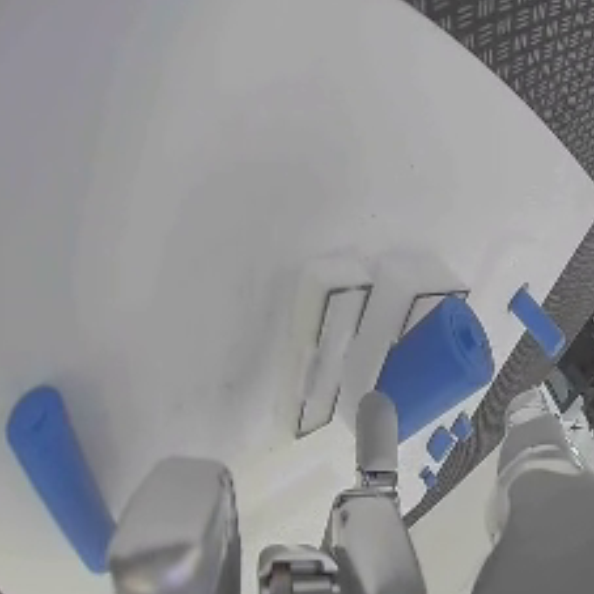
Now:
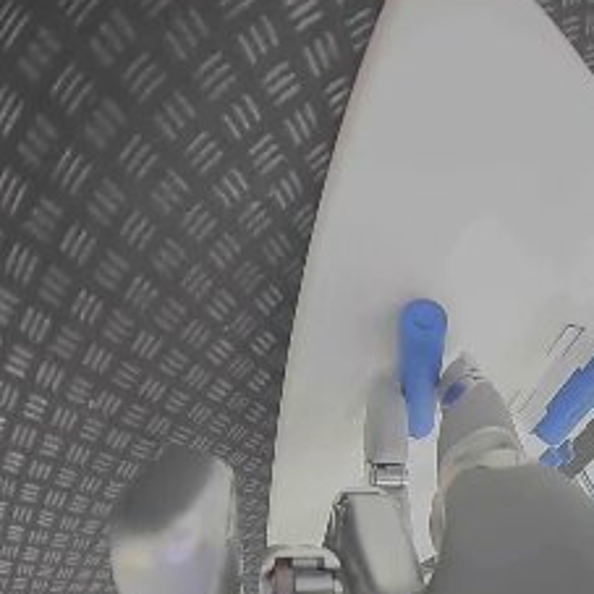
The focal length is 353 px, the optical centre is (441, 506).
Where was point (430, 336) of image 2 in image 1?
[47, 431]
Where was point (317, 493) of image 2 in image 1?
out of view
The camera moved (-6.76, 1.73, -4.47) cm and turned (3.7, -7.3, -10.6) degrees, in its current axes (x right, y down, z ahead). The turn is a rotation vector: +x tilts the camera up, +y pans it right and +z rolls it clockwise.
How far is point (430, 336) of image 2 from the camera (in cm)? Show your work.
Match in image 1: (47, 431)
Lens distortion: too large to triangulate
Estimated depth ≈ 10.0 cm
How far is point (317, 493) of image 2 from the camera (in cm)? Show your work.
Match in image 1: out of view, so can't triangulate
Estimated depth ≈ 15.4 cm
